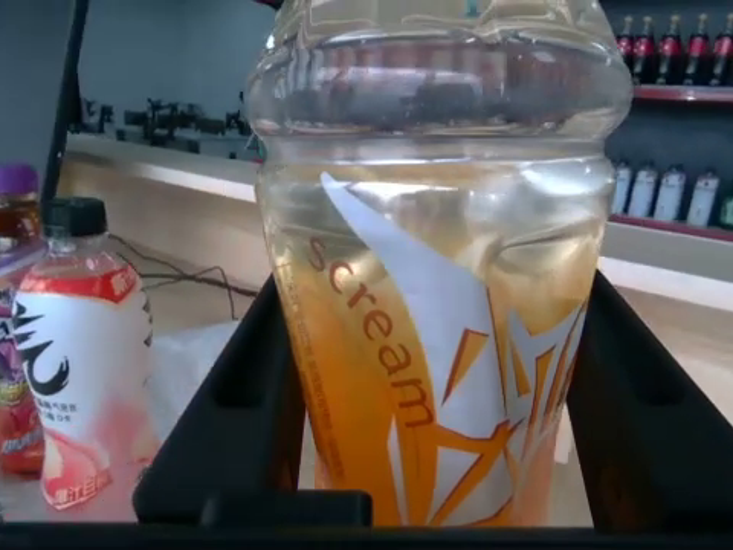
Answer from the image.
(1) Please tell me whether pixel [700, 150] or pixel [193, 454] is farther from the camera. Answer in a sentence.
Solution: Between pixel [700, 150] and pixel [193, 454], the object deeper in the scene is pixel [700, 150].
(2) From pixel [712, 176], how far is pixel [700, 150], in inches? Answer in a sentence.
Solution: The distance separating pixel [712, 176] and pixel [700, 150] is roughly 4.4 inches.
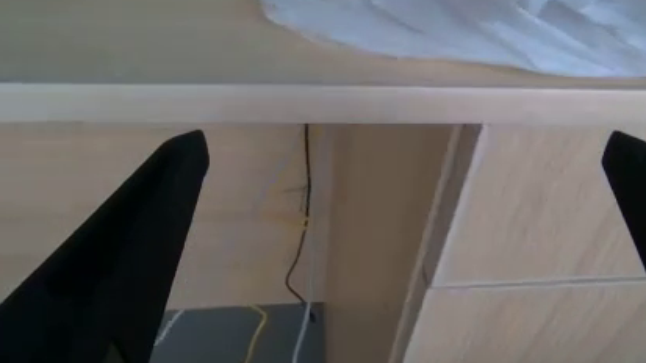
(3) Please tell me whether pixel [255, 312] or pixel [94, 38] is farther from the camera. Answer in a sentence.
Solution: Between pixel [255, 312] and pixel [94, 38], the object deeper in the scene is pixel [255, 312].
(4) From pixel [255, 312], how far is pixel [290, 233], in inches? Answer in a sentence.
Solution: The distance separating pixel [255, 312] and pixel [290, 233] is roughly 9.6 inches.
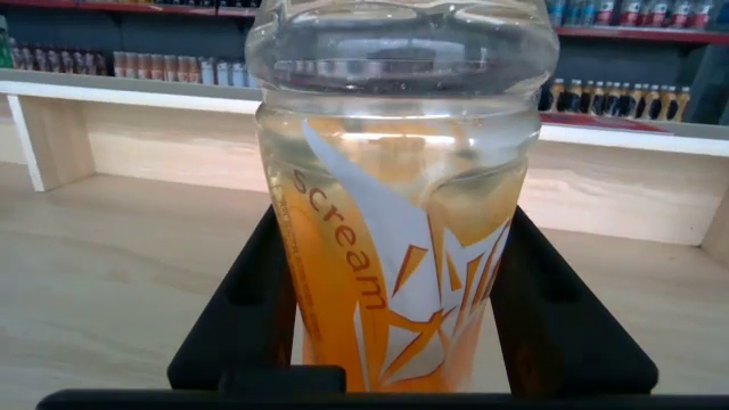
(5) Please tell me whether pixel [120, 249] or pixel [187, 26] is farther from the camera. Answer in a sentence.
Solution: Between pixel [120, 249] and pixel [187, 26], the object deeper in the scene is pixel [187, 26].
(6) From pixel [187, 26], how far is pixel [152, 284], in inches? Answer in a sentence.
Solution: The distance separating pixel [187, 26] and pixel [152, 284] is roughly 87.3 inches.
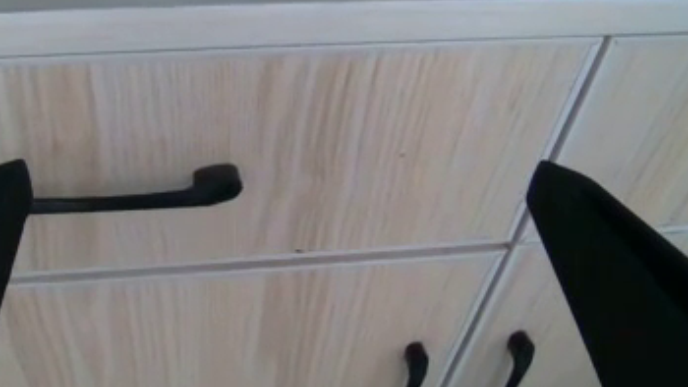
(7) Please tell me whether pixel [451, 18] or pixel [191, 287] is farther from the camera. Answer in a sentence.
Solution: Between pixel [451, 18] and pixel [191, 287], the object deeper in the scene is pixel [191, 287].
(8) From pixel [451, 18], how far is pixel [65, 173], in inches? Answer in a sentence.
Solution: The distance separating pixel [451, 18] and pixel [65, 173] is roughly 6.5 inches.
